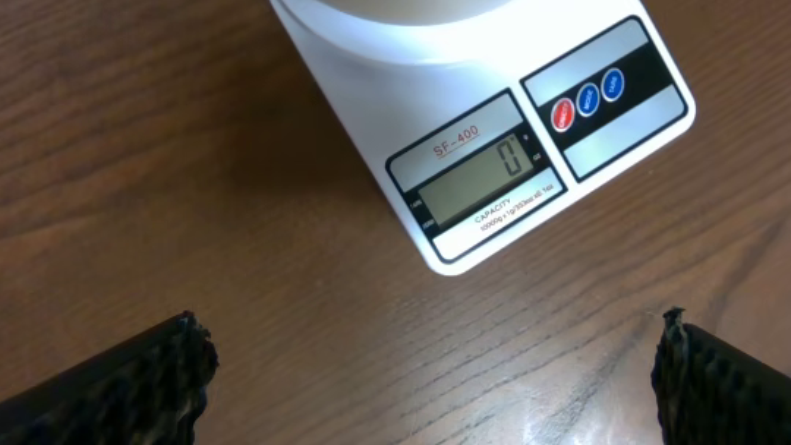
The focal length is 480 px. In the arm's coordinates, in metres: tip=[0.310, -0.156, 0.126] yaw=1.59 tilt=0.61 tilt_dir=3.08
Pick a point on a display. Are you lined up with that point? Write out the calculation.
Display: at (489, 171)
Where the gripper would land if lowered straight down: (419, 294)
Error right in the image ≈ 0.031 m
Error up in the image ≈ 0.056 m
Image right, in the arm's axes = (cos(yaw), sin(yaw)) = (cos(1.59), sin(1.59)) = (-0.019, 1.000)
Image up, in the arm's axes = (-sin(yaw), cos(yaw)) = (-1.000, -0.019)
Move = error right · image right + error up · image up = 0.031 · (-0.019, 1.000) + 0.056 · (-1.000, -0.019) = (-0.057, 0.030) m
New position = tip + move = (0.310, -0.156) + (-0.057, 0.030) = (0.253, -0.126) m
Length of the move = √((-0.057)² + 0.030²) = 0.064 m
Lined up (within 0.02 m)? 0.064 ≥ 0.02, so no
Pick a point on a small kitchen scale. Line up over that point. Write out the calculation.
Small kitchen scale: at (503, 106)
Where the gripper would land if lowered straight down: (419, 294)
Error right in the image ≈ 0.037 m
Error up in the image ≈ 0.086 m
Image right, in the arm's axes = (cos(yaw), sin(yaw)) = (cos(1.59), sin(1.59)) = (-0.019, 1.000)
Image up, in the arm's axes = (-sin(yaw), cos(yaw)) = (-1.000, -0.019)
Move = error right · image right + error up · image up = 0.037 · (-0.019, 1.000) + 0.086 · (-1.000, -0.019) = (-0.087, 0.035) m
New position = tip + move = (0.310, -0.156) + (-0.087, 0.035) = (0.223, -0.121) m
Length of the move = √((-0.087)² + 0.035²) = 0.094 m
Lined up before moving (within 0.02 m)? 0.094 ≥ 0.02, so no
